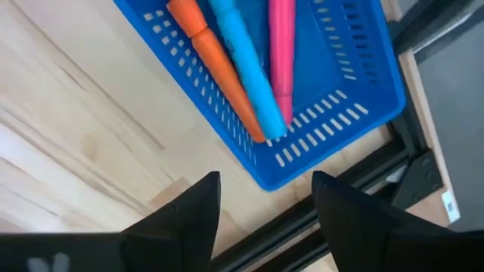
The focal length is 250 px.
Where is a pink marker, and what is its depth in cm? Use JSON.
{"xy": [281, 52], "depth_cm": 17.3}
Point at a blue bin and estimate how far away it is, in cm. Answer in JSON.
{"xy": [303, 90], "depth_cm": 20.5}
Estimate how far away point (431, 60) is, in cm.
24.5
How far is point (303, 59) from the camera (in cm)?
19.4
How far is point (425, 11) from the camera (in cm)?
16.2
